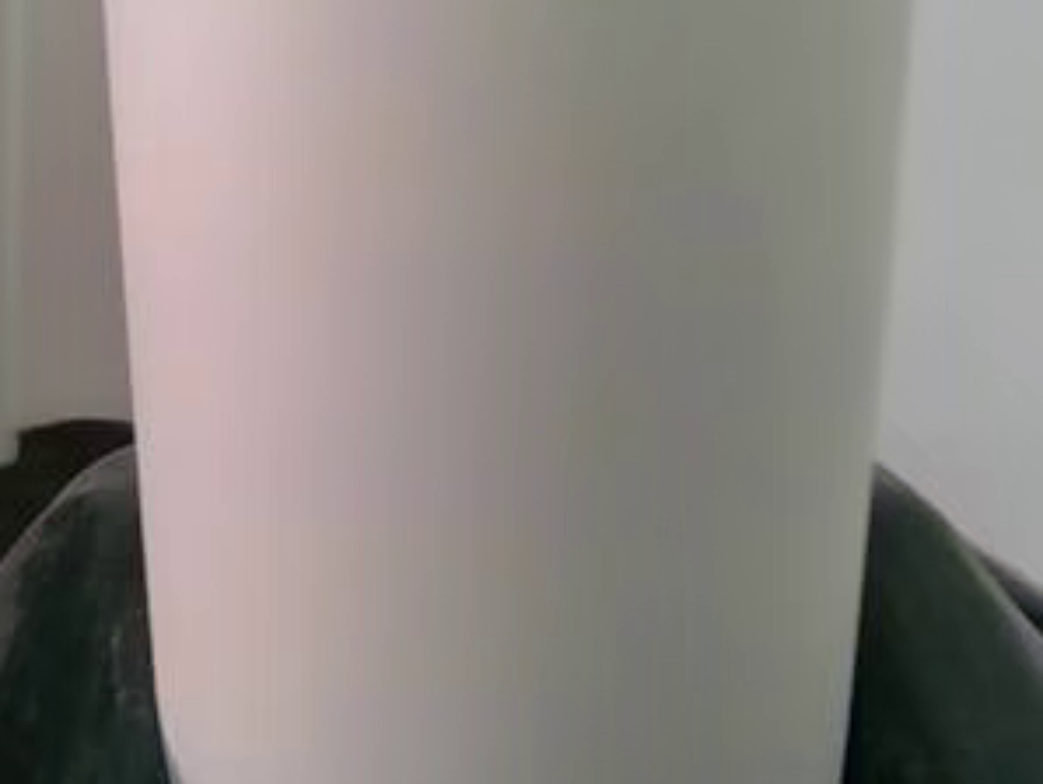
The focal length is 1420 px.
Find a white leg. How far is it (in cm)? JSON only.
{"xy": [435, 155], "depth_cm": 5.6}
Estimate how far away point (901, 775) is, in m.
0.06
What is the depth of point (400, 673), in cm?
5.7
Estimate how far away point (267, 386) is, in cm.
5.8
